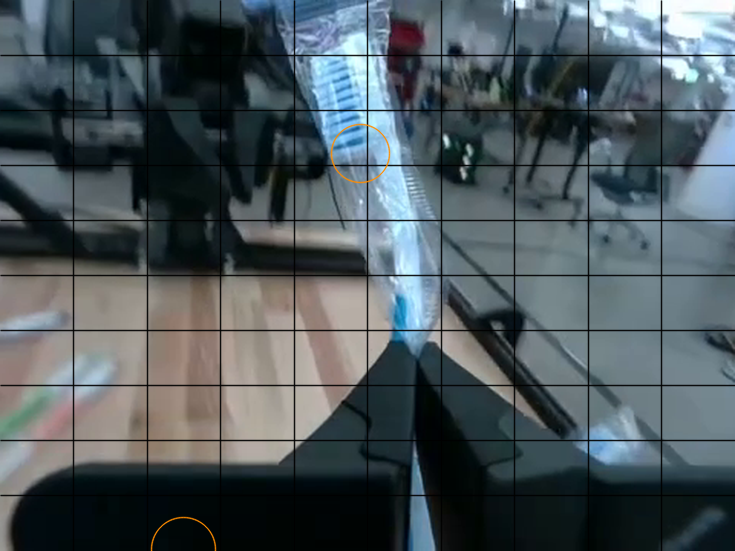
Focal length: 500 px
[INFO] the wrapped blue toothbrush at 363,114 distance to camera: 12.1 centimeters
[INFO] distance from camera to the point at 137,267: 63.9 centimeters
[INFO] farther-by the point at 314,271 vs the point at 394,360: 64.1 centimeters
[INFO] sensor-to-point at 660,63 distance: 515.6 centimeters
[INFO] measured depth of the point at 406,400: 7.6 centimeters
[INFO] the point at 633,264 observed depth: 401.1 centimeters
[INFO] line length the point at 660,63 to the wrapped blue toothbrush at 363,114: 627.7 centimeters
